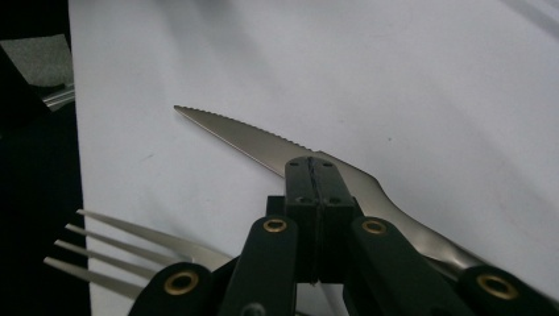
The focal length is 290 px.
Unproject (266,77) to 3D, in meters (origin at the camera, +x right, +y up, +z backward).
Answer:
(-0.006, 0.042, -0.148)

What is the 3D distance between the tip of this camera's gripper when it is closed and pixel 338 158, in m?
0.02

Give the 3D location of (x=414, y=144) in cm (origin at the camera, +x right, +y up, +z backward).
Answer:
(5.6, 0.6, -11.9)

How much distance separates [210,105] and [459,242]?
119mm

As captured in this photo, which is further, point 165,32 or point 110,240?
point 165,32

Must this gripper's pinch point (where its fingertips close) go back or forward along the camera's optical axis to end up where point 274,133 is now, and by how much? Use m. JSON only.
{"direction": "forward", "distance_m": 0.018}

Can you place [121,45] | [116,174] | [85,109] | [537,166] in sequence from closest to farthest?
[537,166] < [116,174] < [85,109] < [121,45]

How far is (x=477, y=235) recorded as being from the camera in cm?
9.9

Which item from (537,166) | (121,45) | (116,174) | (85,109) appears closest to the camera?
(537,166)

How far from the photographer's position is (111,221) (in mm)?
117

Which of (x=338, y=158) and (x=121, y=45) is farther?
(x=121, y=45)

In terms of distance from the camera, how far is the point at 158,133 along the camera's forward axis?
0.14m

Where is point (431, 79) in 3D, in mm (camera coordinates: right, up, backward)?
(72, 37, -134)

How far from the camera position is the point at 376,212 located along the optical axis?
0.10 meters

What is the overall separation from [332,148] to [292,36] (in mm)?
76

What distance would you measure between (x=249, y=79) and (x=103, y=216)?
92mm

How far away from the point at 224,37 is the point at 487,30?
0.458 ft

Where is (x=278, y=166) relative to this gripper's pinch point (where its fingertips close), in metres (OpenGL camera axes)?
(-0.009, 0.003, -0.004)

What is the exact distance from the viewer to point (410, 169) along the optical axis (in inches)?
4.49

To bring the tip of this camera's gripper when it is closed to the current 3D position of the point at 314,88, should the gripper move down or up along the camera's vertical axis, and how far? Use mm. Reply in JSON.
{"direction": "up", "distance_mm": 40}

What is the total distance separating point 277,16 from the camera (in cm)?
17.1

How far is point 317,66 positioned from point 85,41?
150 millimetres

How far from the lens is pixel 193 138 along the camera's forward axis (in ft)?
0.44

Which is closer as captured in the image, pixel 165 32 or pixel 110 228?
pixel 110 228

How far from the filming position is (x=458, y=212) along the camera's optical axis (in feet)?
0.34

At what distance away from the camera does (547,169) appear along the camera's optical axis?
0.352ft
